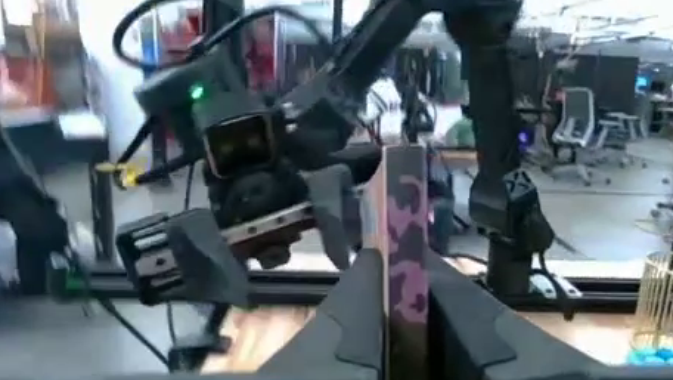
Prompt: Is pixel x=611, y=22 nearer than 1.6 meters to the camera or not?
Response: No

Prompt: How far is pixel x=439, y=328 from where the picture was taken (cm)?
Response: Pixel x=439, y=328 has a depth from the camera of 7 centimeters.

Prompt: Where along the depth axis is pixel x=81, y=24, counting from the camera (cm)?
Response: From where the picture was taken, pixel x=81, y=24 is about 245 centimeters away.

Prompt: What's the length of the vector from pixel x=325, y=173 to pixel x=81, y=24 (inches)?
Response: Straight-line distance, pixel x=325, y=173 to pixel x=81, y=24: 103 inches.

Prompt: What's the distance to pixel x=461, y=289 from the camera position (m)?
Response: In camera coordinates, pixel x=461, y=289 has a depth of 0.08 meters.

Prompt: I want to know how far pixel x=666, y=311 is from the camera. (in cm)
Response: From the lens, pixel x=666, y=311 is about 52 centimeters away.

